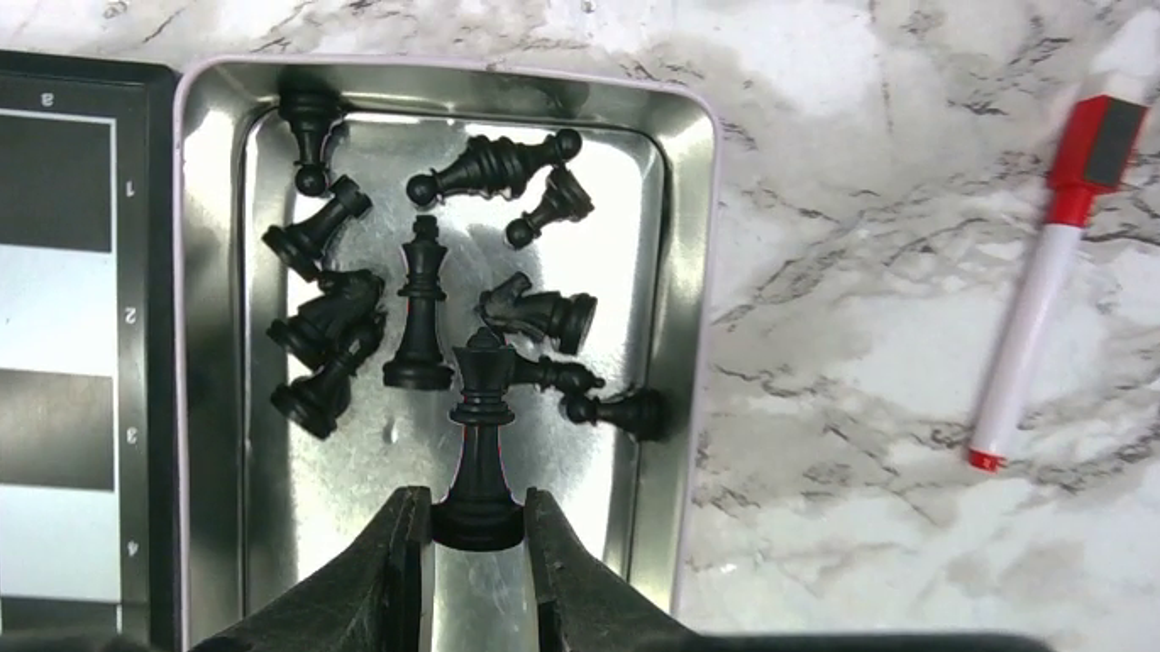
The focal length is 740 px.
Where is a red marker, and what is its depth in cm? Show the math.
Position in the image: (1101, 131)
Edges: (974, 466), (1114, 97)
Size in pixels = √((1114 - 974)² + (466 - 97)²) = 395 px
Real size ≈ 10.4 cm
Distance = focal length · real size / size in pixels = 740 · 10.4 / 395 = 19.5 cm
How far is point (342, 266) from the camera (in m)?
0.201
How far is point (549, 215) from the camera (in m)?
0.196
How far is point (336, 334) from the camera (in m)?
0.196
